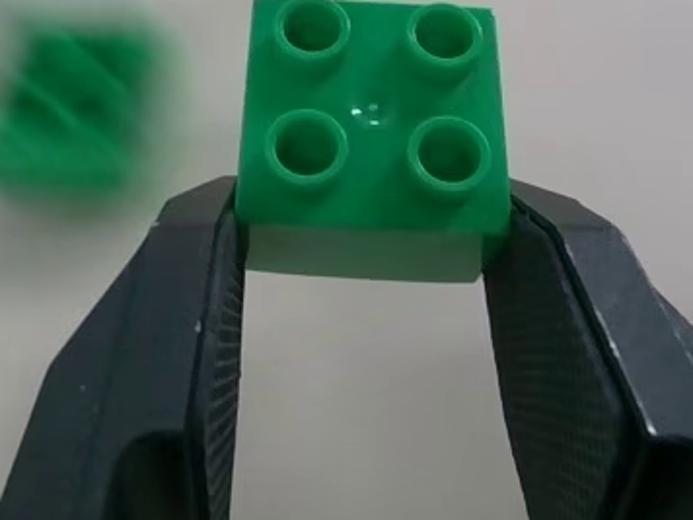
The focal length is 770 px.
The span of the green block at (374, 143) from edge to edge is 3.1 cm.
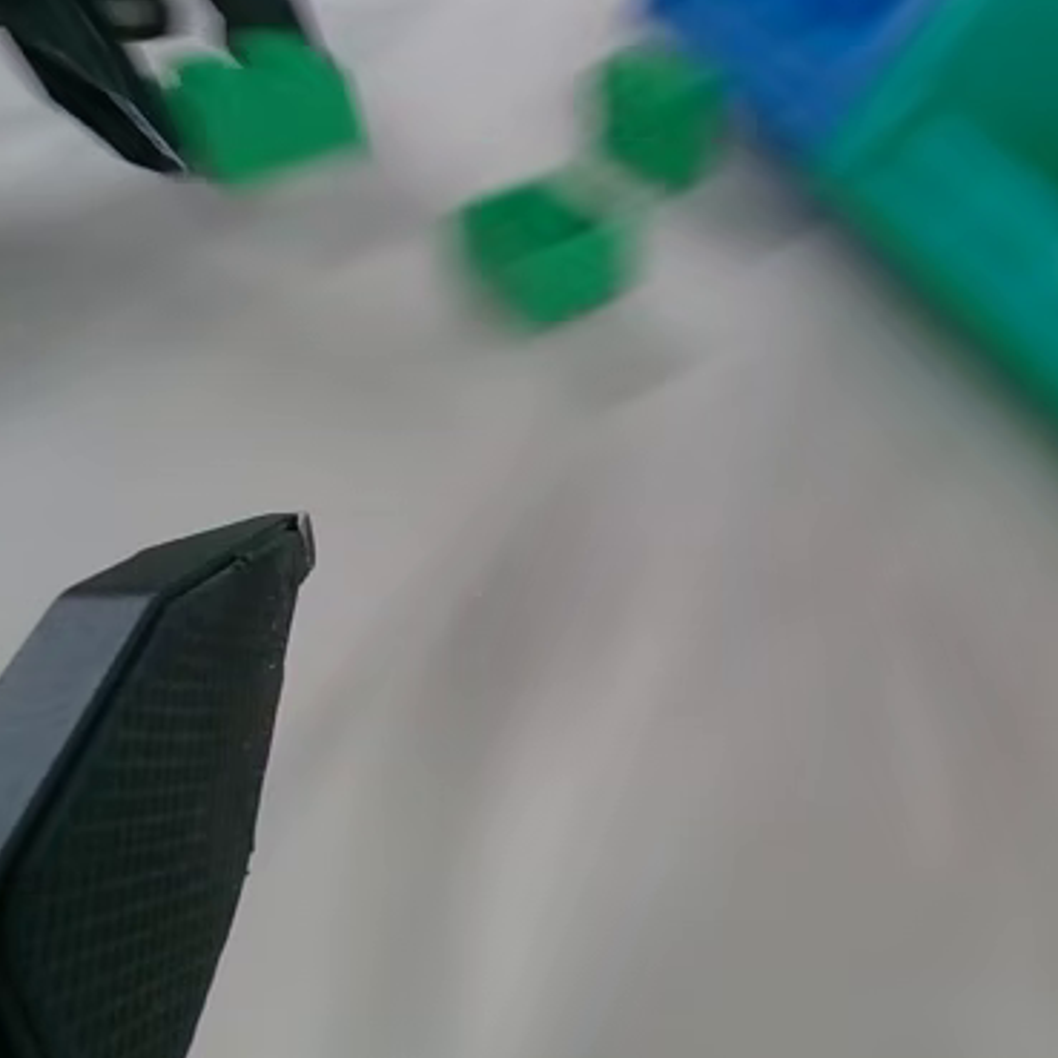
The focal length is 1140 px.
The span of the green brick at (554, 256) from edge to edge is 3.6 cm.
